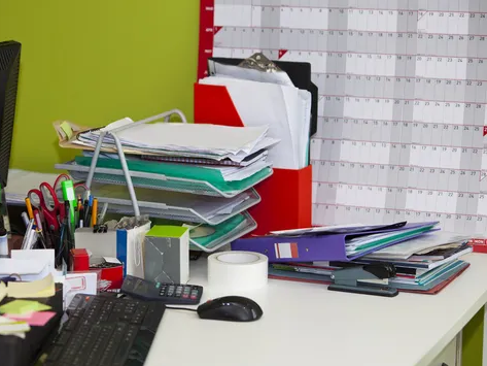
Operator: How big is the purple binder along its longest side?
Robot: It's 0.34 m long.
Operator: The length of the green folder near (x=180, y=172) is what?
Robot: 0.33 m or so.
Operator: I'm curious how long the stacked paper tray near (x=162, y=179) is.
Robot: It measures roughly 0.36 m.
Operator: Calculate the distance from the stacked paper tray near (x=162, y=179) to the green folder near (x=180, y=172).
Robot: Around 0.04 m.
